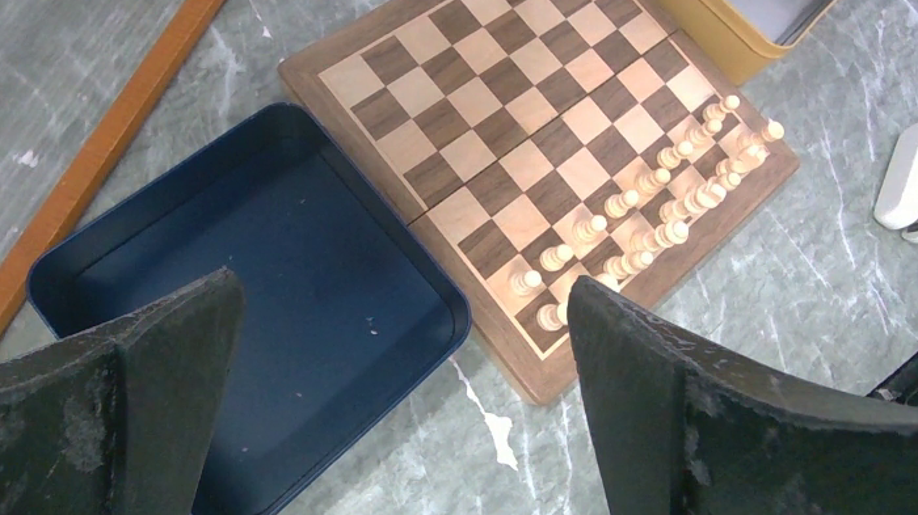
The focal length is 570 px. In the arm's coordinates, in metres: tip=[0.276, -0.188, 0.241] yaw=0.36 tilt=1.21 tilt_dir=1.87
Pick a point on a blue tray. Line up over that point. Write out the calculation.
Blue tray: at (303, 237)
Spot straight below the gripper: (355, 351)
Error right in the picture ≈ -0.039 m
Error up in the picture ≈ 0.073 m
Picture right, in the arm's axes = (cos(yaw), sin(yaw)) = (cos(0.36), sin(0.36)) = (0.936, 0.352)
Picture up, in the arm's axes = (-sin(yaw), cos(yaw)) = (-0.352, 0.936)
Move = error right · picture right + error up · picture up = -0.039 · (0.936, 0.352) + 0.073 · (-0.352, 0.936) = (-0.062, 0.055) m
Goal = tip + move = (0.276, -0.188) + (-0.062, 0.055) = (0.214, -0.133) m
Distance to move = √((-0.062)² + 0.055²) = 0.083 m
Lined up already (within 0.02 m)? 0.083 ≥ 0.02, so no
